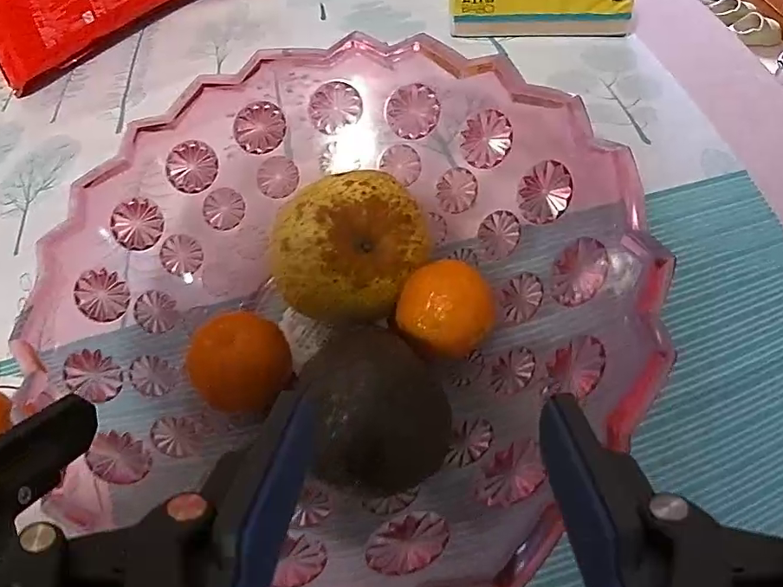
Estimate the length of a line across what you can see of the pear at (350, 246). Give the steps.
Actual span ≈ 6.7 cm
Edge pixels: (269, 252), (431, 241)
Apparent span = √((431 − 269)² + (252 − 241)²) = 162 px
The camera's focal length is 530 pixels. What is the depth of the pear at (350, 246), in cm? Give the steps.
Distance from the camera = focal length × actual span ÷ apparent span = 530 × 6.7 ÷ 162 = 21.9 cm
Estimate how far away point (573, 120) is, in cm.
22.0
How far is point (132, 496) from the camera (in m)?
0.163
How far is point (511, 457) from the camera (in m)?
0.171
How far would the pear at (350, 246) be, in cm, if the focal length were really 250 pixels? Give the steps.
Distance from the camera = focal length × actual span ÷ apparent span = 250 × 6.7 ÷ 162 = 10.3 cm
